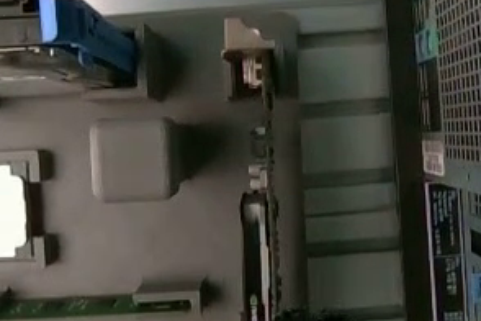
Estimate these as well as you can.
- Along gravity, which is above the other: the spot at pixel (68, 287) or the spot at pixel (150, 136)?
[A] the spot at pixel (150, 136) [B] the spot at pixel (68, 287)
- [A] the spot at pixel (150, 136)
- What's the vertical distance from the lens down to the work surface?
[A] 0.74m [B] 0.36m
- [B] 0.36m
